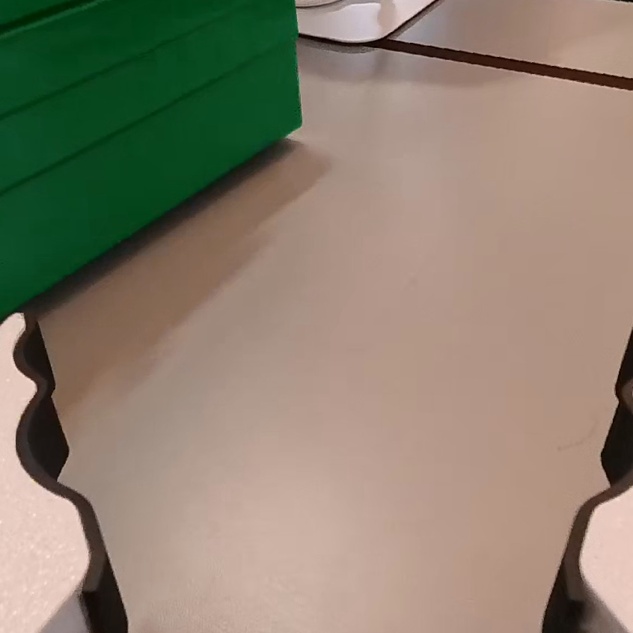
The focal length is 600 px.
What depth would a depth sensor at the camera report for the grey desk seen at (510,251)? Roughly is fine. 30 cm
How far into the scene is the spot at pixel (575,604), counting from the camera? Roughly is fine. 7 cm
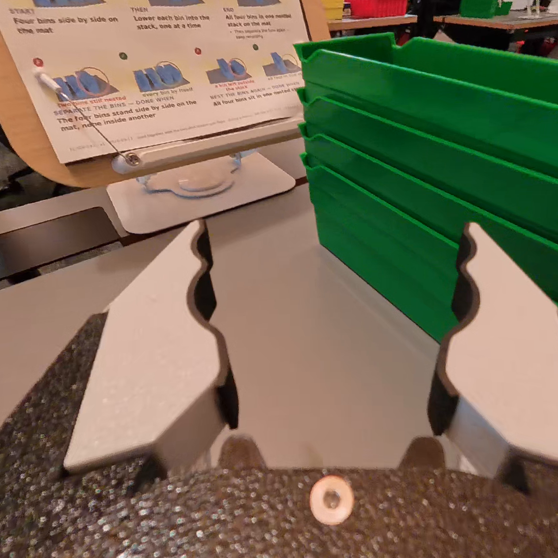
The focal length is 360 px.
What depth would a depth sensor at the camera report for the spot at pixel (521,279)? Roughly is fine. 9 cm
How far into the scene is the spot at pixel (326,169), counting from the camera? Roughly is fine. 30 cm
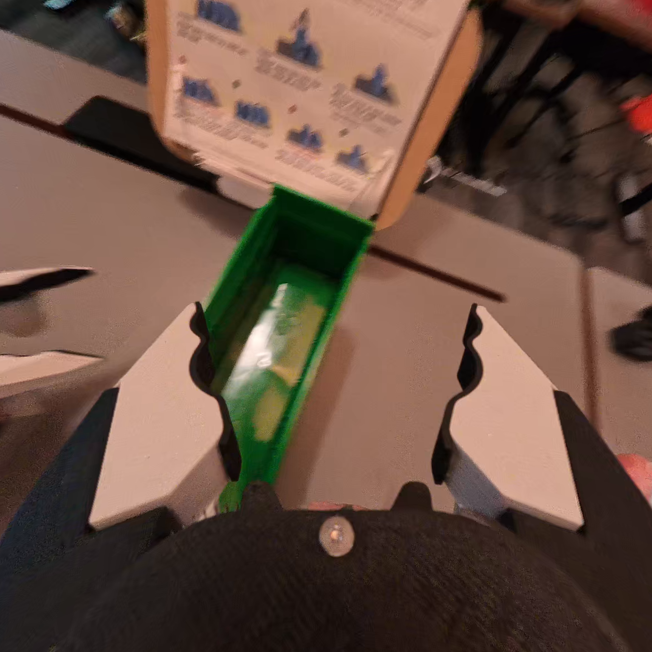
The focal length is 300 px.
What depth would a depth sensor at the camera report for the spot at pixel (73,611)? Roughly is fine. 5 cm
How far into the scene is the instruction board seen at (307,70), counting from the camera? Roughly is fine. 33 cm
